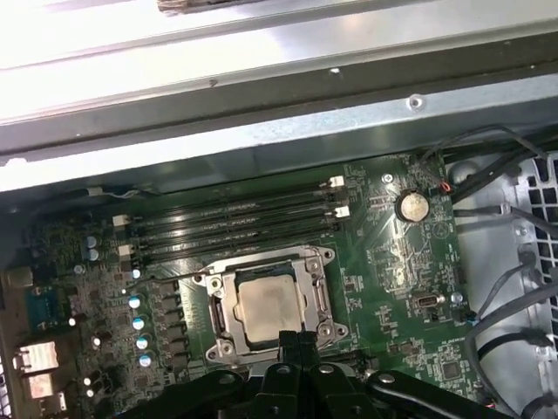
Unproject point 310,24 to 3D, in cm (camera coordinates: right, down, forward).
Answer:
(2.7, -15.0, 27.4)

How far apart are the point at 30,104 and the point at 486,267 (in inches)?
14.83

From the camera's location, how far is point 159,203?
245 mm

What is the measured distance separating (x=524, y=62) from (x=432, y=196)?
0.523ft

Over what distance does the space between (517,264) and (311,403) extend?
0.236 m

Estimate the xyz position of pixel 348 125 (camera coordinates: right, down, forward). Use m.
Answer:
(0.021, -0.025, 0.100)

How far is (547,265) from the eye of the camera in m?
0.253

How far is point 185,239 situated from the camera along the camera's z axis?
0.803ft

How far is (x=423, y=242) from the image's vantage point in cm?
25.1

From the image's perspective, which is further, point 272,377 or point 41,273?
point 41,273

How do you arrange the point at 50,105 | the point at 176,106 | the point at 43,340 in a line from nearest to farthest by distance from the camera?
the point at 176,106 < the point at 43,340 < the point at 50,105

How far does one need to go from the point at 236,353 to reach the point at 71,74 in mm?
247

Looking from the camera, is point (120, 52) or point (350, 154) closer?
point (350, 154)

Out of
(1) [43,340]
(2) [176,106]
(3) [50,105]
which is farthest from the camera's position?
(3) [50,105]

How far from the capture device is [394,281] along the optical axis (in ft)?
0.820

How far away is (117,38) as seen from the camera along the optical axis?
10.64 inches

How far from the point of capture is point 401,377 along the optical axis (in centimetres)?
10.8

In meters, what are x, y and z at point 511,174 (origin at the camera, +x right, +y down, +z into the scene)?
(0.183, -0.031, 0.267)

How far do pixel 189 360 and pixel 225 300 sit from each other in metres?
0.053

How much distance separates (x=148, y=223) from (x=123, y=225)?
1.9 centimetres

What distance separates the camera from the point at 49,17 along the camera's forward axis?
26.9 cm

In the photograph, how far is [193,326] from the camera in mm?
246
